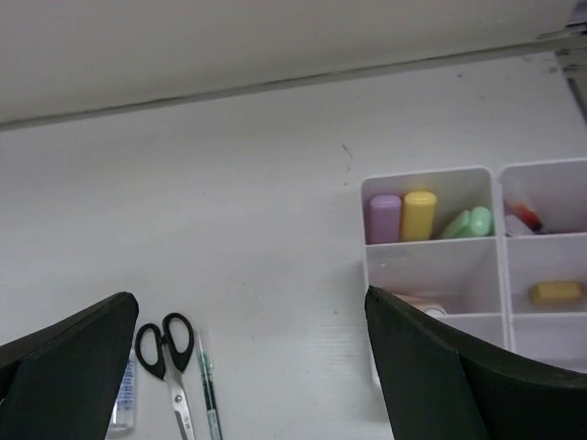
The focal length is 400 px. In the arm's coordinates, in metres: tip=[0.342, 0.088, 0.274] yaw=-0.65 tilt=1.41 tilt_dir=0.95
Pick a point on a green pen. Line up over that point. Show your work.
Green pen: pixel (202, 350)
Spot straight below the gripper: (319, 406)
Error right in the picture ≈ -0.113 m
Error up in the picture ≈ 0.057 m
Picture right, in the arm's axes = (cos(yaw), sin(yaw)) = (cos(-0.65), sin(-0.65)) = (0.796, -0.605)
Picture up, in the arm's axes = (-sin(yaw), cos(yaw)) = (0.605, 0.796)
Move = error right × picture right + error up × picture up = -0.113 × (0.796, -0.605) + 0.057 × (0.605, 0.796) = (-0.055, 0.114) m
Target = tip + move = (0.342, 0.088) + (-0.055, 0.114) = (0.287, 0.202) m
Distance to move = √((-0.055)² + 0.114²) = 0.127 m
Lined up to begin with (within 0.02 m)? 0.127 ≥ 0.02, so no
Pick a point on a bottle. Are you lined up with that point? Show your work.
Bottle: pixel (123, 417)
Spot straight below the gripper: (319, 406)
Error right in the picture ≈ -0.186 m
Error up in the picture ≈ -0.005 m
Picture right, in the arm's axes = (cos(yaw), sin(yaw)) = (cos(-0.65), sin(-0.65)) = (0.796, -0.605)
Picture up, in the arm's axes = (-sin(yaw), cos(yaw)) = (0.605, 0.796)
Move = error right × picture right + error up × picture up = -0.186 × (0.796, -0.605) + (-0.005) × (0.605, 0.796) = (-0.151, 0.109) m
Target = tip + move = (0.342, 0.088) + (-0.151, 0.109) = (0.191, 0.197) m
Distance to move = √((-0.151)² + 0.109²) = 0.186 m
Lined up (within 0.02 m)? 0.186 ≥ 0.02, so no
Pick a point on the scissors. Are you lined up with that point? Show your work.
Scissors: pixel (173, 361)
Spot straight below the gripper: (319, 406)
Error right in the picture ≈ -0.144 m
Error up in the picture ≈ 0.047 m
Picture right, in the arm's axes = (cos(yaw), sin(yaw)) = (cos(-0.65), sin(-0.65)) = (0.796, -0.605)
Picture up, in the arm's axes = (-sin(yaw), cos(yaw)) = (0.605, 0.796)
Move = error right × picture right + error up × picture up = -0.144 × (0.796, -0.605) + 0.047 × (0.605, 0.796) = (-0.086, 0.125) m
Target = tip + move = (0.342, 0.088) + (-0.086, 0.125) = (0.256, 0.213) m
Distance to move = √((-0.086)² + 0.125²) = 0.152 m
Lined up (within 0.02 m)? 0.152 ≥ 0.02, so no
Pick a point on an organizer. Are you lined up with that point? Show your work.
Organizer: pixel (481, 278)
Spot straight below the gripper: (319, 406)
Error right in the picture ≈ 0.142 m
Error up in the picture ≈ 0.076 m
Picture right, in the arm's axes = (cos(yaw), sin(yaw)) = (cos(-0.65), sin(-0.65)) = (0.796, -0.605)
Picture up, in the arm's axes = (-sin(yaw), cos(yaw)) = (0.605, 0.796)
Move = error right × picture right + error up × picture up = 0.142 × (0.796, -0.605) + 0.076 × (0.605, 0.796) = (0.159, -0.025) m
Target = tip + move = (0.342, 0.088) + (0.159, -0.025) = (0.501, 0.063) m
Distance to move = √(0.159² + (-0.025)²) = 0.161 m
Lined up (within 0.02 m)? 0.161 ≥ 0.02, so no
